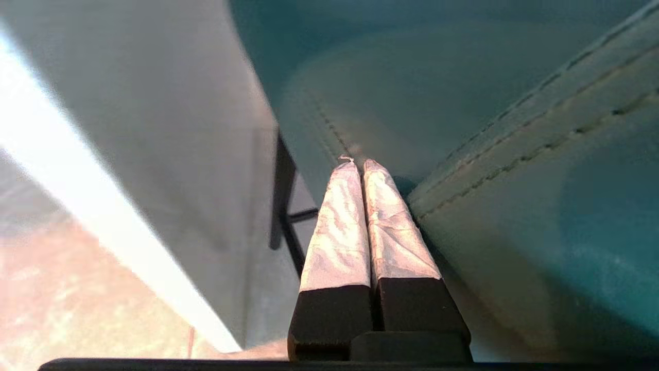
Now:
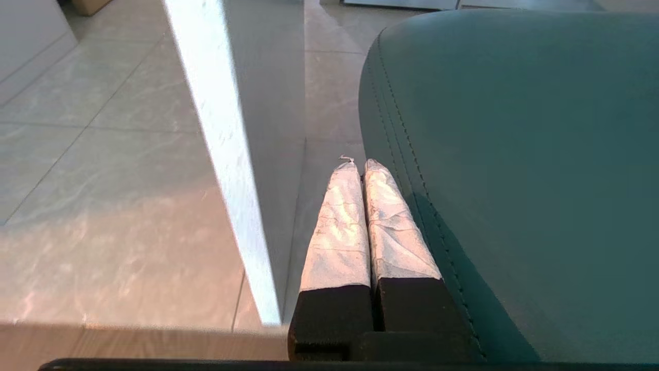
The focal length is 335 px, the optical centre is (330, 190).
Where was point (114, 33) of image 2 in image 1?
out of view
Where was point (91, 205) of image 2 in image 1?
out of view
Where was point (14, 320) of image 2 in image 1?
out of view
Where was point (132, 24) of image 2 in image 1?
out of view
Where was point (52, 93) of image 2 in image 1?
out of view
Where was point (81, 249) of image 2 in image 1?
out of view
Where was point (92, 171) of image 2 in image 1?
out of view
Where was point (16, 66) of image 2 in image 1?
out of view
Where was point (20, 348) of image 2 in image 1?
out of view
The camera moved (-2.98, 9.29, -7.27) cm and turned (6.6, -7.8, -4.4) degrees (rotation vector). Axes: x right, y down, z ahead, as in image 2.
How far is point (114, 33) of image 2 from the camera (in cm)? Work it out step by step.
In image 1: out of view, so can't triangulate
Estimated depth ≈ 148.5 cm
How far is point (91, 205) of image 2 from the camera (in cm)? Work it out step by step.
In image 1: out of view, so can't triangulate
Estimated depth ≈ 85.4 cm
